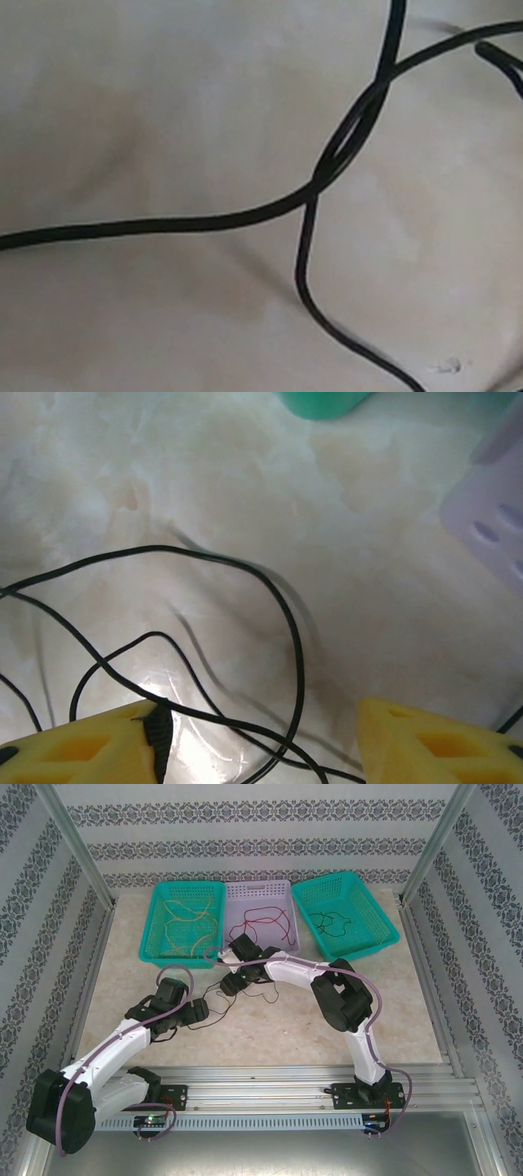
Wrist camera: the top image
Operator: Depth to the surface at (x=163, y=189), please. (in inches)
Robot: Estimated at 6.0 inches.
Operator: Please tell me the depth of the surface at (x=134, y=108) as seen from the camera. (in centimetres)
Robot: Depth: 15.2 centimetres.
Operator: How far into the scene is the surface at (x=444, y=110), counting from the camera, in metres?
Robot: That's 0.182 metres.
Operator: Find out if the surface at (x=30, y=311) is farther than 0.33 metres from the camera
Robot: No
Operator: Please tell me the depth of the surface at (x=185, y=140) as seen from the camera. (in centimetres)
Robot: Depth: 15.6 centimetres.
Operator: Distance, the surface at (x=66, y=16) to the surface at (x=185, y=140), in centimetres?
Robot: Somewhere around 3.3 centimetres.
